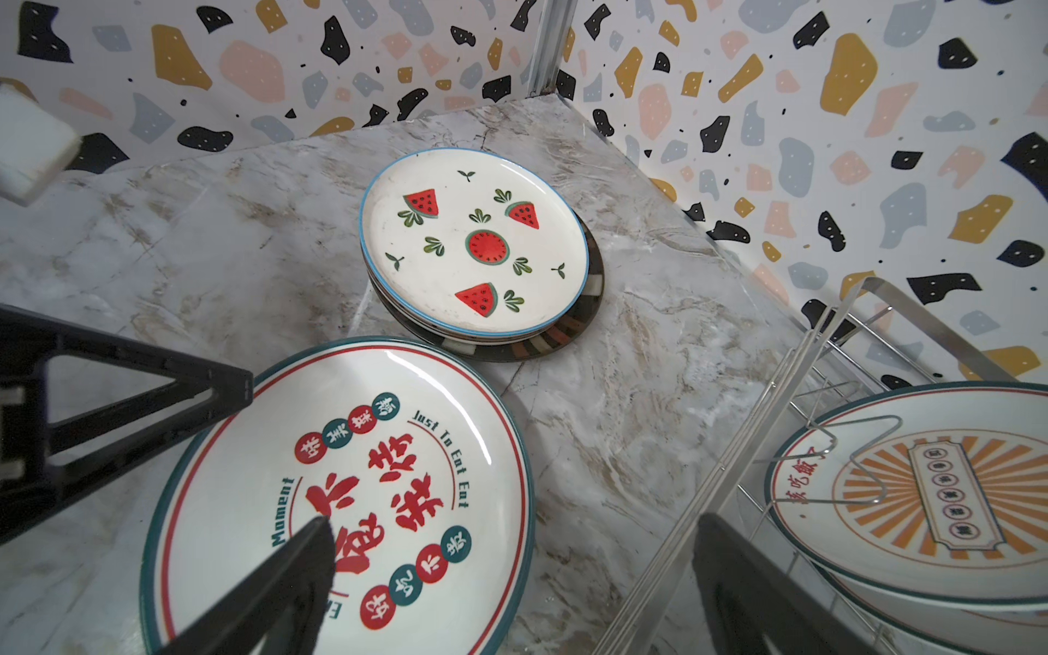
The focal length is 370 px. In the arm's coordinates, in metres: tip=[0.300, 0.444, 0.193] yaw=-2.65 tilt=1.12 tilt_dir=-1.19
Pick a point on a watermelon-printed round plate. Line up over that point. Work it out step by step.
Watermelon-printed round plate: at (471, 233)
Where the gripper would land: (463, 581)
Gap right in the picture ≈ -0.018 m (as if seen from straight overhead; perspective puts the point's pixel right of the landing spot)
Gap up in the picture ≈ 0.252 m
Picture right, in the arm's axes = (cos(yaw), sin(yaw)) = (cos(-2.65), sin(-2.65)) = (-0.882, -0.472)
Picture up, in the arm's axes = (-sin(yaw), cos(yaw)) = (0.472, -0.882)
Move = gap right · picture right + gap up · picture up = -0.018 · (-0.882, -0.472) + 0.252 · (0.472, -0.882) = (0.135, -0.214) m
Target = tip + move = (0.300, 0.444) + (0.135, -0.214) = (0.435, 0.230) m
Distance to move = √(0.135² + (-0.214)²) = 0.253 m
Lined up before moving (within 0.02 m)? 0.253 ≥ 0.02, so no
